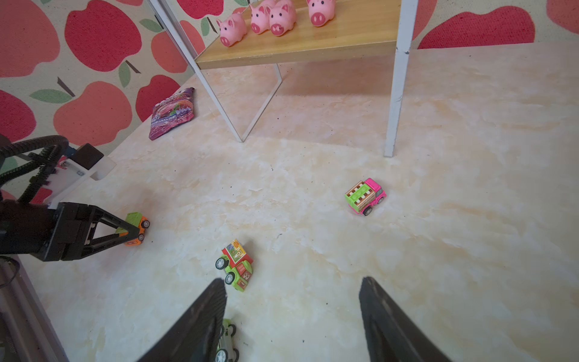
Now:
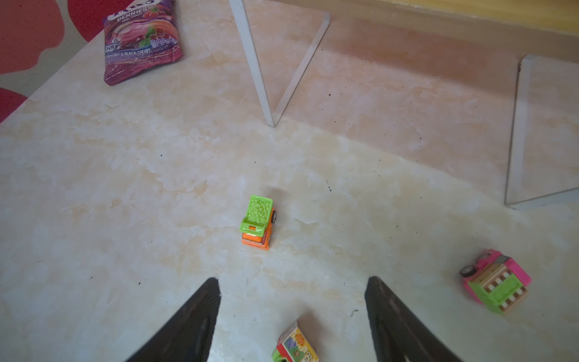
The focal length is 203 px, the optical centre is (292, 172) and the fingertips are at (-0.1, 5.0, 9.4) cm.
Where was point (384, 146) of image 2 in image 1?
[308, 139]
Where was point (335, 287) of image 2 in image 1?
[269, 223]
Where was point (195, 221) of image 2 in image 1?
[189, 202]
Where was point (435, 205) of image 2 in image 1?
[337, 165]
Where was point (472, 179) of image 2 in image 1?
[363, 146]
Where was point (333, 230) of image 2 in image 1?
[271, 191]
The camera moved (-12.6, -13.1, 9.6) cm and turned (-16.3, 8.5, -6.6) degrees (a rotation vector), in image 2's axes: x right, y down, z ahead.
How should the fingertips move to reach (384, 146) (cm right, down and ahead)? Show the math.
Match in image 1: (308, 139)
Lens distortion: small
Without the rotation = (308, 139) rotated by (16.3, -8.5, 6.6) degrees = (285, 76)
Shift in x = 285 - 384 = -99 px
Pixels from centre = 285 - 292 = -7 px
Depth = (focal length * move right - pixels from centre * move ahead) / shift = (203 * (-12.6) - (-7) * 9.6) / (-99) = (-2557.8 - (-67.2)) / (-99) = -2490.6 / (-99) = 25.2 cm
Right of the camera: about 11.5 cm
Down from the camera: about -3.0 cm
From the fingertips = (right, down, depth) - fingertips = (11.5, -3.0, 25.2) - (-0.1, 5.0, 9.4) = (11.6, -8.0, 15.8) cm
If I closed now, would that point be between the fingertips? no
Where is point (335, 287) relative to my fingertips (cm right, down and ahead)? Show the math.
Match in image 1: (269, 223)
Lens distortion: small
Without the rotation = (269, 223) rotated by (16.3, -8.5, 6.6) degrees = (236, 160)
Shift in y = 160 - 287 = -127 px
Pixels from centre = 160 - 172 = -12 px
Depth = (focal length * move down - pixels from centre * move ahead) / shift = (203 * (-13.1) - (-12) * 9.6) / (-127) = (-2659.3 - (-115.2)) / (-127) = -2544.1 / (-127) = 20.0 cm
Right of the camera: about 4.3 cm
Down from the camera: about 10.7 cm
From the fingertips = (right, down, depth) - fingertips = (4.3, 10.7, 20.0) - (-0.1, 5.0, 9.4) = (4.4, 5.7, 10.6) cm
If I closed now, would that point be between the fingertips? no
